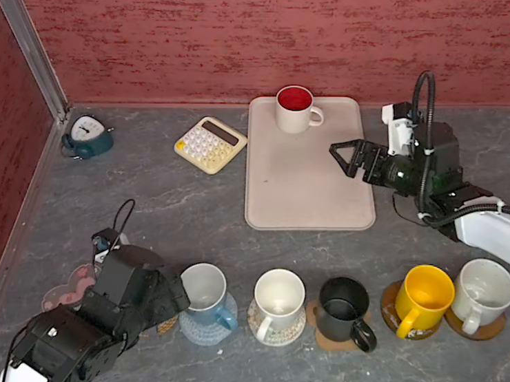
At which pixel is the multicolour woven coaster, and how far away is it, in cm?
(277, 336), 87.6 cm
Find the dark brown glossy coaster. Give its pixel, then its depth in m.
(388, 303), 0.918 m
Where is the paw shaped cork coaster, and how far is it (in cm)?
(325, 345), 87.3 cm
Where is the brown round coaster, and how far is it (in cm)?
(486, 332), 88.2 cm
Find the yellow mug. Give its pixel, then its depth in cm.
(424, 296), 89.9 cm
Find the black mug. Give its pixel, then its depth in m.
(342, 301), 0.902 m
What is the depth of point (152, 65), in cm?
117.9
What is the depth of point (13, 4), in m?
1.024
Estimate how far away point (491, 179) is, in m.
1.109
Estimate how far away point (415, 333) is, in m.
0.874
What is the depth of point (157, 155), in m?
1.154
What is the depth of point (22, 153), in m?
1.114
